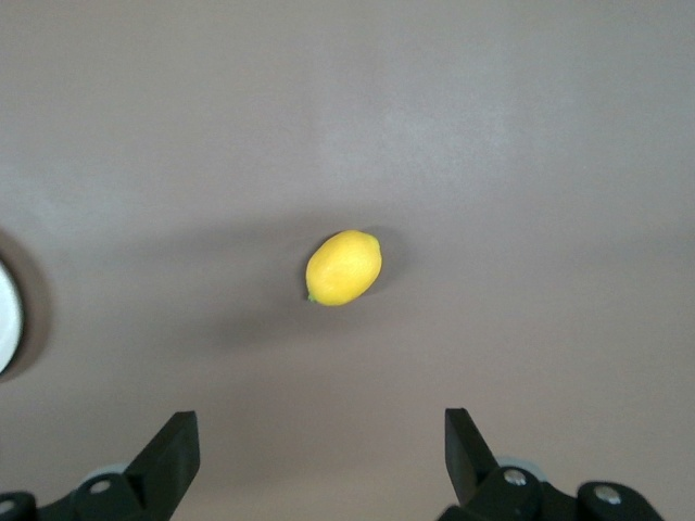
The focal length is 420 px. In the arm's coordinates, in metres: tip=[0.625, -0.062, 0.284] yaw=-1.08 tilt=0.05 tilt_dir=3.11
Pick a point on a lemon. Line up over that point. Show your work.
Lemon: at (343, 266)
Where the gripper would land: (342, 286)
Error right in the image ≈ 0.001 m
Error up in the image ≈ 0.020 m
Image right, in the arm's axes = (cos(yaw), sin(yaw)) = (cos(-1.08), sin(-1.08)) = (0.471, -0.882)
Image up, in the arm's axes = (-sin(yaw), cos(yaw)) = (0.882, 0.471)
Move = error right · image right + error up · image up = 0.001 · (0.471, -0.882) + 0.020 · (0.882, 0.471) = (0.018, 0.009) m
Goal = tip + move = (0.625, -0.062) + (0.018, 0.009) = (0.643, -0.053) m
Length of the move = √(0.018² + 0.009²) = 0.02012 m
Lined up already (within 0.02 m)? 0.02012 ≥ 0.02, so no
